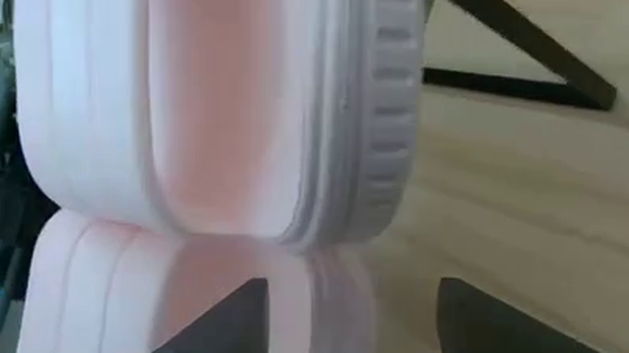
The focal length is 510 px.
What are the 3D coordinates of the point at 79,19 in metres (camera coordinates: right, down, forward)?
(-0.059, -0.039, 0.128)

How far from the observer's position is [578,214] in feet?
0.804

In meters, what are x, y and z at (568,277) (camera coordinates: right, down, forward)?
(0.122, 0.049, 0.241)

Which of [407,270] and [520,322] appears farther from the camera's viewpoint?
[407,270]

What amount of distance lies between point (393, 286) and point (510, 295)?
79 mm

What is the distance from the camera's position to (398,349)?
30.6 cm

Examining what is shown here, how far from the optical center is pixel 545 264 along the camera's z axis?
0.825 ft

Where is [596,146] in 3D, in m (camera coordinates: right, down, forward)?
(0.137, -0.015, 0.247)

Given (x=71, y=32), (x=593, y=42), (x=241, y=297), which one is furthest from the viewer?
(x=593, y=42)

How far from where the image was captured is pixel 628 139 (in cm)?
23.7

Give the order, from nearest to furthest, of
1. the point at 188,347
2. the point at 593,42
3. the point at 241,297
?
the point at 188,347 < the point at 241,297 < the point at 593,42

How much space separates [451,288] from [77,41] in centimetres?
10.8

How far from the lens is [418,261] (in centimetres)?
31.0

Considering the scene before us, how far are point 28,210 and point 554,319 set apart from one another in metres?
0.535

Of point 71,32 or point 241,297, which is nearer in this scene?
point 241,297

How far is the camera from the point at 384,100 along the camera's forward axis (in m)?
0.101

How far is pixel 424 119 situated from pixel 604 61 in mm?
109

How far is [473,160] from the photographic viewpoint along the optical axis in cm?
29.8

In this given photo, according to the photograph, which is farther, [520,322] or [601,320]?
[601,320]

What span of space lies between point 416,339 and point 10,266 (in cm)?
85.5

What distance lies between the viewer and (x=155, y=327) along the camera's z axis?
0.141m

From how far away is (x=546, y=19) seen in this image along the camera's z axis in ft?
0.927

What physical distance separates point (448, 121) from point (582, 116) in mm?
81
